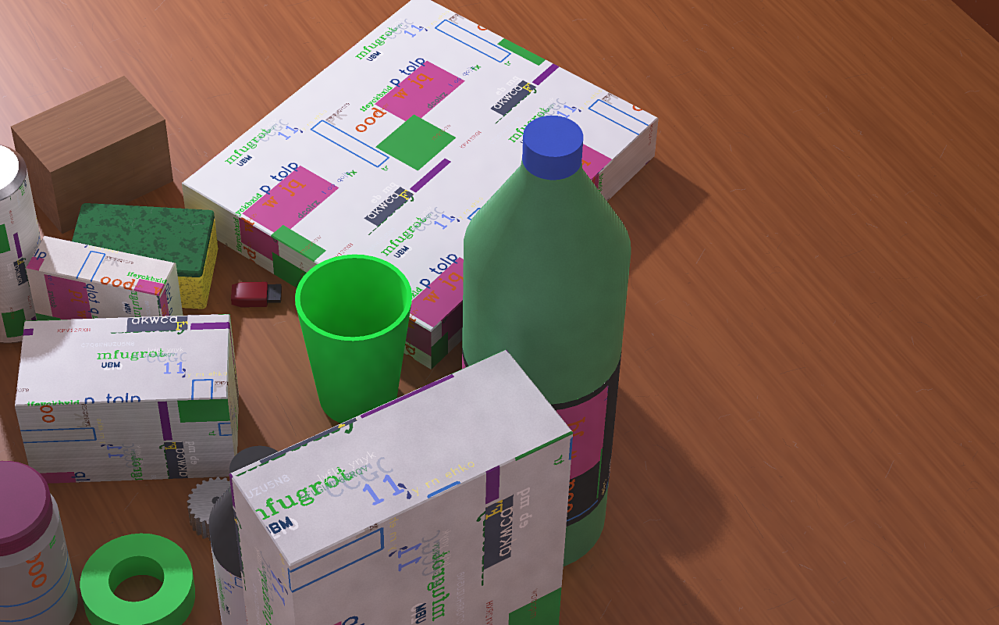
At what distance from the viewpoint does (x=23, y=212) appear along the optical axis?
128.6cm

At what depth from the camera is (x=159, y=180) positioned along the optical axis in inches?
57.20

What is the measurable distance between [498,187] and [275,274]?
0.524 ft

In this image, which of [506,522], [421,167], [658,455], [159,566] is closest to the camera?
[506,522]

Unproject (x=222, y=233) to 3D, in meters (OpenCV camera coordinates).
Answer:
(-0.185, -0.053, 1.414)

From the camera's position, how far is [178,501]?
50.29 inches

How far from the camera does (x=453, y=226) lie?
1385 millimetres

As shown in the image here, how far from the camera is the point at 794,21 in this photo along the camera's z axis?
1.59 metres

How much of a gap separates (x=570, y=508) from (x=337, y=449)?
0.21m

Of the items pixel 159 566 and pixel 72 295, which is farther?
pixel 72 295

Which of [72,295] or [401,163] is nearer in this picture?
[72,295]

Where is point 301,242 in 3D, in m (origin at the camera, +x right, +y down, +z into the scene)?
(-0.129, -0.045, 1.372)

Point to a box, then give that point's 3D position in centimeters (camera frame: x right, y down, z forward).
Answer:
(406, 158), at (-6.3, -10.4, 142.7)

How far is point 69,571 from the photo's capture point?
1.20m

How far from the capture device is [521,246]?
106.8 cm

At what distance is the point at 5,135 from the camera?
4.884ft

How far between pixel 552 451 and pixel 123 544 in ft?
1.02

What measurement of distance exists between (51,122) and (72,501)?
0.924 ft

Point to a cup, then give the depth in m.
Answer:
(354, 311), 1.317 m
